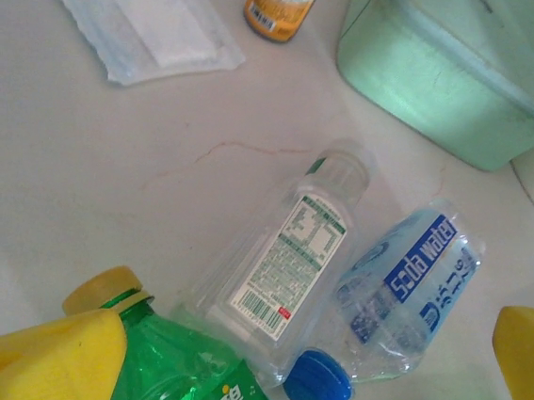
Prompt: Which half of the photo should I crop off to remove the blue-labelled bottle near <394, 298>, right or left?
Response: right

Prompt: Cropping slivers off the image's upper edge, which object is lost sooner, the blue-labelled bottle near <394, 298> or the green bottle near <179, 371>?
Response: the blue-labelled bottle

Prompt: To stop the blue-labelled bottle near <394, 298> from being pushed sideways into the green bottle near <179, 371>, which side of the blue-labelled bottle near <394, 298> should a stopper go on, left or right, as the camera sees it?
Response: left

